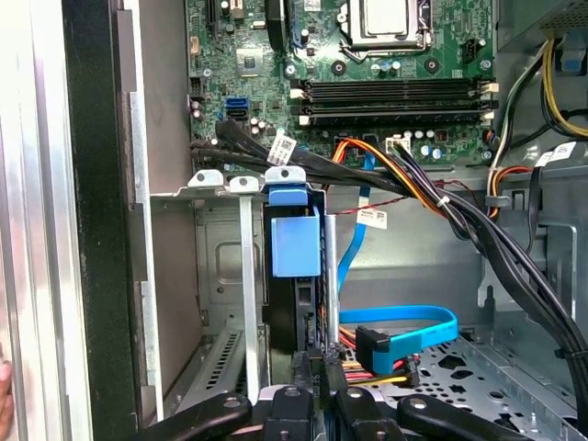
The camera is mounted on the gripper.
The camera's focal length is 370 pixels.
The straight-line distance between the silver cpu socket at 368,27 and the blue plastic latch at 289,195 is 202mm.
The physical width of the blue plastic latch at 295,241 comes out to 21mm.
